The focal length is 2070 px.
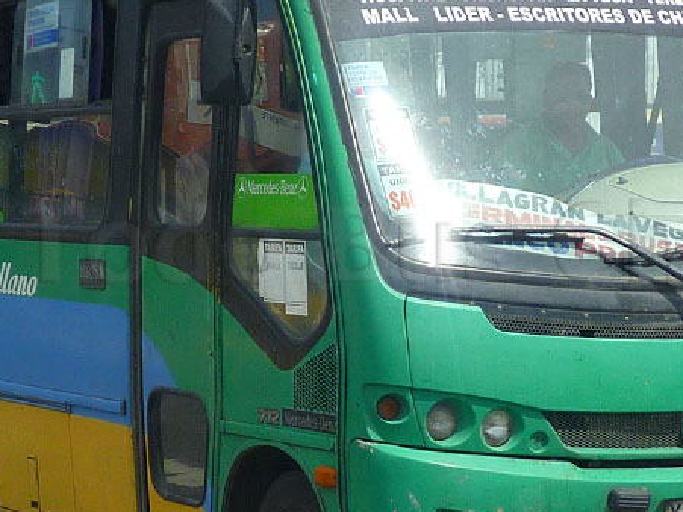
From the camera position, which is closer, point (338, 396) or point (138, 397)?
point (338, 396)

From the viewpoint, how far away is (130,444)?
7676mm

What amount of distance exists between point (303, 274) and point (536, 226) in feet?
2.52

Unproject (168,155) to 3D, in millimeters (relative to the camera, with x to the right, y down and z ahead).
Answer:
(-628, -367, 7535)

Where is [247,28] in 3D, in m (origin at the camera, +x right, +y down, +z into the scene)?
(-0.31, -0.74, 6.73)

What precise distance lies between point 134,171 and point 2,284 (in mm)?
1322

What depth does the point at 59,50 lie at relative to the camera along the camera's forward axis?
8.47 metres

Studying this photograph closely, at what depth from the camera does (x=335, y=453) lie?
6429mm

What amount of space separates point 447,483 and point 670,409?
0.75 metres

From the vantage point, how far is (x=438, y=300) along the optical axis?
6.27 meters

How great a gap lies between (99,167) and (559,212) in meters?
2.21

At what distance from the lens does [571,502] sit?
6.27 meters

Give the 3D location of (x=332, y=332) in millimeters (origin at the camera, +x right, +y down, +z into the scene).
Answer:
(-28, 238, 6448)

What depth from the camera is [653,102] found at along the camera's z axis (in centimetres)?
697

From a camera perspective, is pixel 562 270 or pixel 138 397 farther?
pixel 138 397

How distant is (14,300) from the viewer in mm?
8674

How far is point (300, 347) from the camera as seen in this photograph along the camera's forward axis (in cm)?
663

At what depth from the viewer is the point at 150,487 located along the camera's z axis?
759cm

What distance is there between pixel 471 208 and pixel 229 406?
1.17 m

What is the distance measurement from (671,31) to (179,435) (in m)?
2.24
